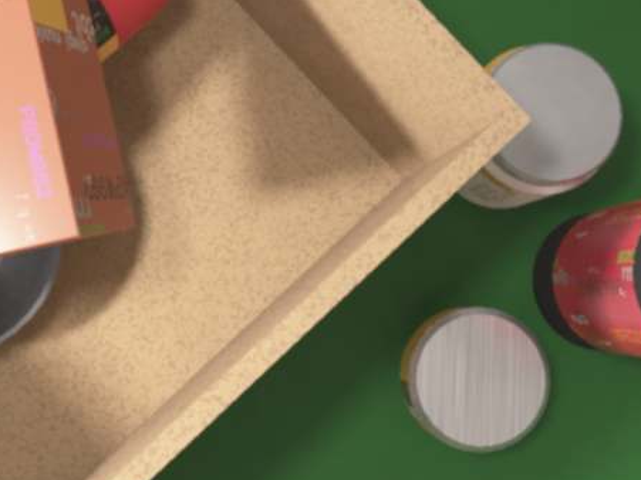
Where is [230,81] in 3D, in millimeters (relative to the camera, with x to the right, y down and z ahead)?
(-57, -100, 632)

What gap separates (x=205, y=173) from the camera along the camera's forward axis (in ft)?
2.057

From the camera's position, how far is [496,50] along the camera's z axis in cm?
65.4

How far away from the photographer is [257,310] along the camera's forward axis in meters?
0.625

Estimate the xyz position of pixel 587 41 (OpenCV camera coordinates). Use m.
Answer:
(0.173, -0.129, 0.660)

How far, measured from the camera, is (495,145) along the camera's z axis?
1.388ft

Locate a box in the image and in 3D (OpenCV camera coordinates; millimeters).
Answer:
(6, 102), at (-132, -58, 416)

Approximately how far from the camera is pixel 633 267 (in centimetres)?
49.2

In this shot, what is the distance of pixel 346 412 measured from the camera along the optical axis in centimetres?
63.0

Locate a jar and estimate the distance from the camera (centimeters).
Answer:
[557, 128], 54.0 centimeters

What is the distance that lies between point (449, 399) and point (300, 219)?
14.1 centimetres

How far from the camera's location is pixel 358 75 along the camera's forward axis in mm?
541

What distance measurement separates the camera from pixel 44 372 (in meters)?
0.610
